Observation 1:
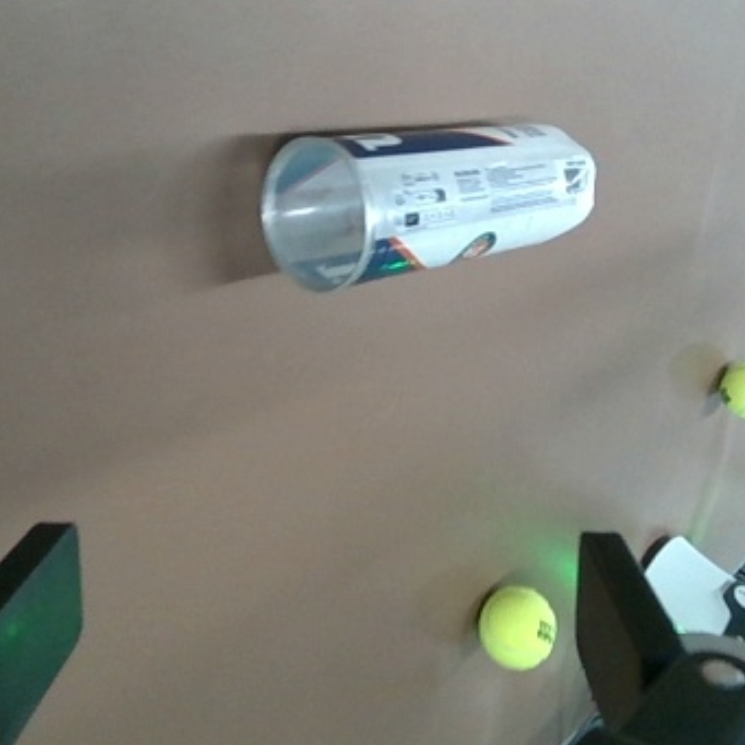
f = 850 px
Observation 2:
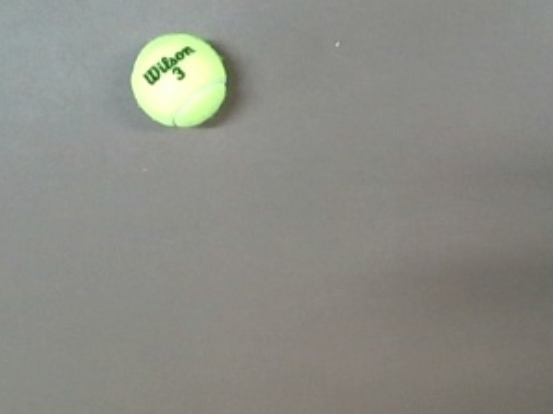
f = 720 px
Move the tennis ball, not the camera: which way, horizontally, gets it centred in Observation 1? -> Left
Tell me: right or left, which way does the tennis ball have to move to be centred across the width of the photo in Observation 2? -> Right
